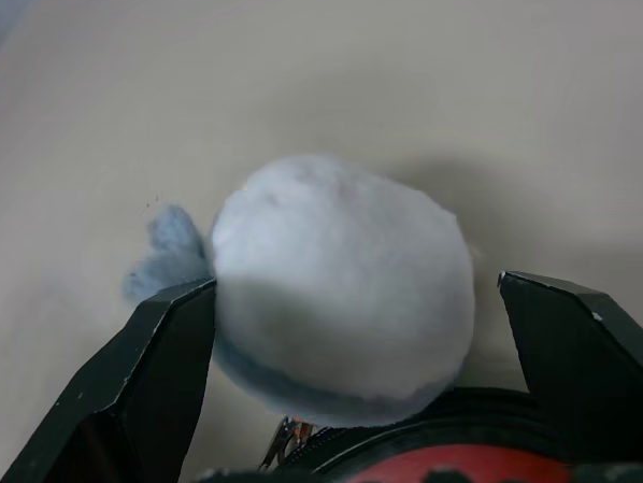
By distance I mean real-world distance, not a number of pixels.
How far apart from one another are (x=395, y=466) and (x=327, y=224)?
78 mm

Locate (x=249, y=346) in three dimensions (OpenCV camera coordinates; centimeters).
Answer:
(-1.6, 2.3, 9.2)

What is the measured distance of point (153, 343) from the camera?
0.067 meters

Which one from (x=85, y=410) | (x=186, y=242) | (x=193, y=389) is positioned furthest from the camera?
(x=186, y=242)

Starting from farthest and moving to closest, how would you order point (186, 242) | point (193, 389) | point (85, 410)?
point (186, 242) → point (193, 389) → point (85, 410)

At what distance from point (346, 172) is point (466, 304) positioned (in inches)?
1.64

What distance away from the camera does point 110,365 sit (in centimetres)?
6.3

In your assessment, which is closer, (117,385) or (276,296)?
(117,385)

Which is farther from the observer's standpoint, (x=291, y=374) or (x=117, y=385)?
(x=291, y=374)

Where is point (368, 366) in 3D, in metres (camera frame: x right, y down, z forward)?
(0.010, 0.027, 0.091)

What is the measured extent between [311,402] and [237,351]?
0.020m

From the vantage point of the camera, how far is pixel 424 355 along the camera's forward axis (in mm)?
94

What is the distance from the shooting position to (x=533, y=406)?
11.5 centimetres

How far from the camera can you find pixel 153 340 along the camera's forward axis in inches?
2.66

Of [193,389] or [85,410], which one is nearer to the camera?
[85,410]

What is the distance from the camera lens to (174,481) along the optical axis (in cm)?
7.1

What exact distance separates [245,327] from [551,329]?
0.062 meters

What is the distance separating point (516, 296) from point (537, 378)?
0.057 feet

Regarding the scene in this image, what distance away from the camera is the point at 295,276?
0.089 m

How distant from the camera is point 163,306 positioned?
7.5 cm

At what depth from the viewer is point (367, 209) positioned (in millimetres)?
93

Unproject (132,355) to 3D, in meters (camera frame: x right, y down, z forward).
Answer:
(-0.029, 0.018, 0.065)
